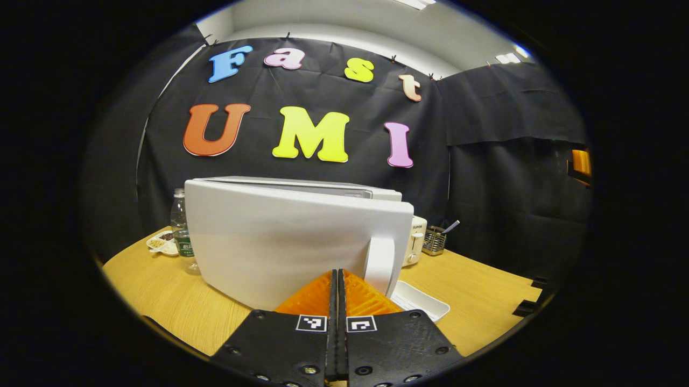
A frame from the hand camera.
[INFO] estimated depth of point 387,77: 0.836 metres
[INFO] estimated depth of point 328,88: 0.743 metres
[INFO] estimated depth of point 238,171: 0.614 metres
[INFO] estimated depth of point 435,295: 0.278 metres
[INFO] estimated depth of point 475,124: 0.743 metres
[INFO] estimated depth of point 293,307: 0.081 metres
